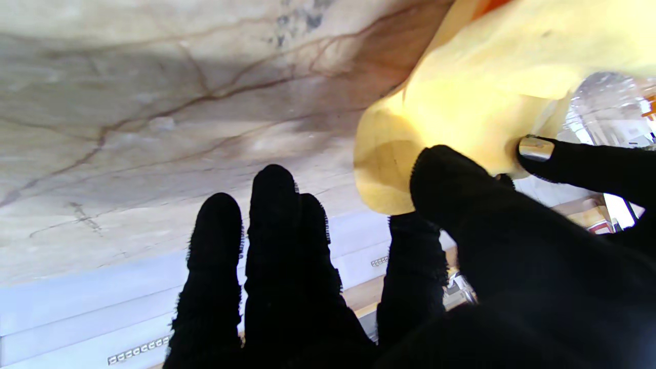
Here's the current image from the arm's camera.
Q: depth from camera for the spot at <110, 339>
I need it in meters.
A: 0.30
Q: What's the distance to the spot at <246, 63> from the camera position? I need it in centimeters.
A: 8
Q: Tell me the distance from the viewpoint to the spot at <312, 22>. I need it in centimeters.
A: 7
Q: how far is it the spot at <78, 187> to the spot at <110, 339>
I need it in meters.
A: 0.28
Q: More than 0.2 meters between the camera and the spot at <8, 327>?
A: yes
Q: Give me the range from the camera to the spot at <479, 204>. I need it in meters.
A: 0.07
